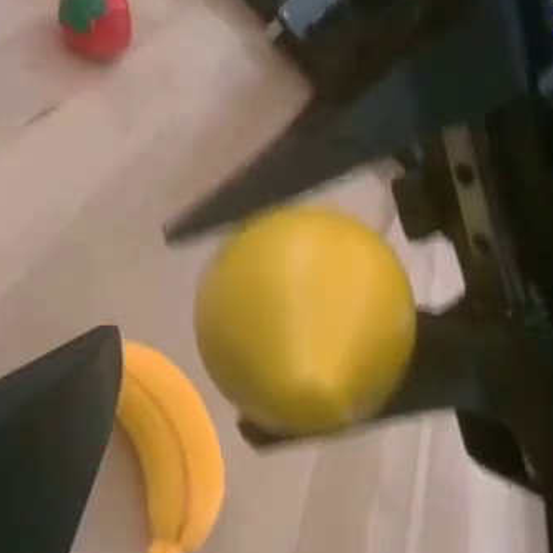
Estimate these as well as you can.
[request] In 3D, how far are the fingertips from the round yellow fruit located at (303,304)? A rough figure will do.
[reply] 0.02 m.
